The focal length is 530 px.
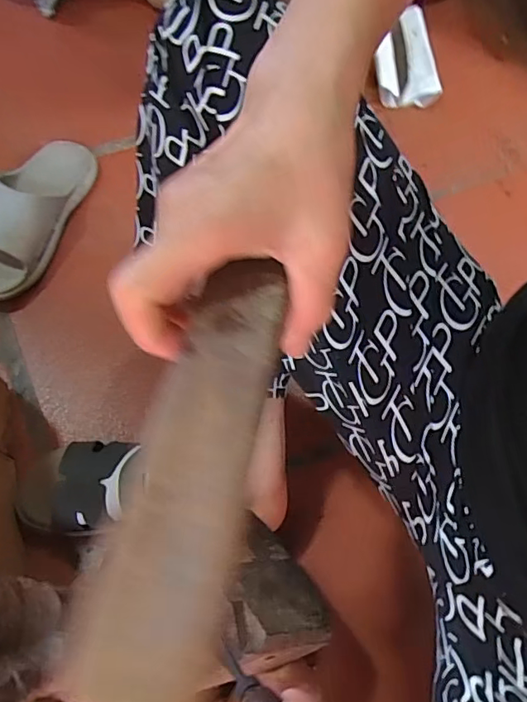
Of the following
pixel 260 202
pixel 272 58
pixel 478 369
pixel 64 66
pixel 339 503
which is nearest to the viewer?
pixel 260 202

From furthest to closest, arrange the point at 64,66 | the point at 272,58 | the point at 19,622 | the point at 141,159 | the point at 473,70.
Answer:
the point at 473,70, the point at 64,66, the point at 141,159, the point at 19,622, the point at 272,58

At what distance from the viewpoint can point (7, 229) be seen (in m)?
0.600

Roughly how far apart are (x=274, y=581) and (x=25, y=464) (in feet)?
0.963

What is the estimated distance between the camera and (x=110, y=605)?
14.7 cm

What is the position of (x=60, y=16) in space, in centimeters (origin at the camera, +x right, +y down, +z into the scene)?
(-32.0, -52.4, 85.3)

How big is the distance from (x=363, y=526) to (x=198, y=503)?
1.421ft

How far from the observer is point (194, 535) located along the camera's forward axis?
16.2cm

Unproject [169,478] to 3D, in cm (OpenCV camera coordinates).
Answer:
(-3.1, 4.3, 17.2)

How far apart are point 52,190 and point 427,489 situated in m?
0.580

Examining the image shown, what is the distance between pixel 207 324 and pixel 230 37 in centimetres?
24.5

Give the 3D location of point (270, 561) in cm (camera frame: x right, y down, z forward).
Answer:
(0.6, 16.7, 41.1)

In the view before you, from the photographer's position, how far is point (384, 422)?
1.234 feet

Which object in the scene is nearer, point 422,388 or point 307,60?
point 307,60

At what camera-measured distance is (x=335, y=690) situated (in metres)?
0.466

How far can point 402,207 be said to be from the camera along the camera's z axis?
380mm

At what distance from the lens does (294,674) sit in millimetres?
402

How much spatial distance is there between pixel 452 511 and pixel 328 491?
23.5 centimetres

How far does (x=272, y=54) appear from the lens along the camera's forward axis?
23.3cm

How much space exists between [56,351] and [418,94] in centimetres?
65.2

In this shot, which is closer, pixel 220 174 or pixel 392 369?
pixel 220 174

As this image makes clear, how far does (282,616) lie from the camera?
0.360 meters
